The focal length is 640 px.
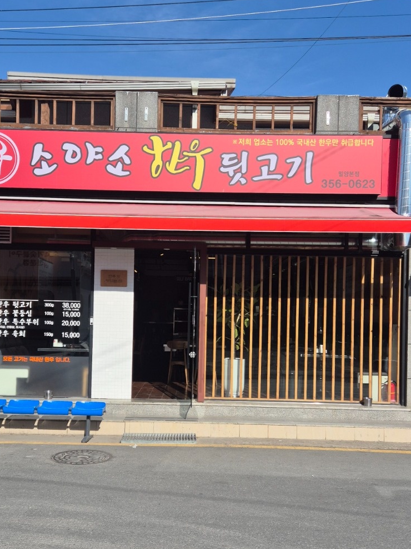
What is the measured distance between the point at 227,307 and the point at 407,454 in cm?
384

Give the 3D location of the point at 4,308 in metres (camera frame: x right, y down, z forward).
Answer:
(-3.53, 0.60, 11.18)

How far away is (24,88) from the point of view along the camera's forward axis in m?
12.4

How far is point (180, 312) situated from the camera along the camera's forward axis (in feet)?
46.6

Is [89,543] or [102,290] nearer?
[89,543]

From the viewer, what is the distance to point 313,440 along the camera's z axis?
976 centimetres

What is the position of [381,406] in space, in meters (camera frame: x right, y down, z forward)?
(3.00, 2.24, 10.87)

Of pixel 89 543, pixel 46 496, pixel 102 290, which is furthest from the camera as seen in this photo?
pixel 102 290

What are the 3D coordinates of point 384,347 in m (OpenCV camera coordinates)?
(3.11, 1.27, 11.20)

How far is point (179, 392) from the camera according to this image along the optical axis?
470 inches

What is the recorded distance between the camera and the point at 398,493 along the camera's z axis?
692 cm

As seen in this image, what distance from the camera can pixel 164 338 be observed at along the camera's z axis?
14.4 metres

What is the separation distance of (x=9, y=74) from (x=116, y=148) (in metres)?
5.31

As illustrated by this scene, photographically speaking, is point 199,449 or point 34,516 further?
point 199,449

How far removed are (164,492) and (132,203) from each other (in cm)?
576

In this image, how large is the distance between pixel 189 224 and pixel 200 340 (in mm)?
2122

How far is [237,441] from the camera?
31.1ft

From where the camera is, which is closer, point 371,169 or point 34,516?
point 34,516

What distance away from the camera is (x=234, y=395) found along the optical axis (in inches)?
435

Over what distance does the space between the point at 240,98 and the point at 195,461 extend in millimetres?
6754

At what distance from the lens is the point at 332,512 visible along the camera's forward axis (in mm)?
6163

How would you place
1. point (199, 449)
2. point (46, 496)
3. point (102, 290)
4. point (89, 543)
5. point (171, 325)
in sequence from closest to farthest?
point (89, 543) < point (46, 496) < point (199, 449) < point (102, 290) < point (171, 325)

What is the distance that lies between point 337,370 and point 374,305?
1.28 metres
